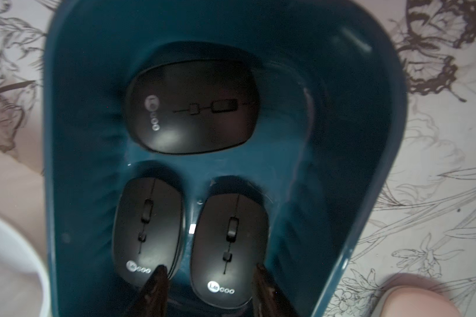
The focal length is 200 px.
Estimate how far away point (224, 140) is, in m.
0.131
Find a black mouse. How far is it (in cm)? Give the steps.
Position in the image: (192, 103)
Endpoints: (124, 111), (259, 102)
Size in the image = sqrt((259 - 124)^2 + (111 - 102)^2) = 135 px
Physical size: about 9.1 cm
Distance = focal length * physical size / size in the image = 200 * 9.1 / 135 = 13.5 cm
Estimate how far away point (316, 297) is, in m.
0.107
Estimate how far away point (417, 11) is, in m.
0.120
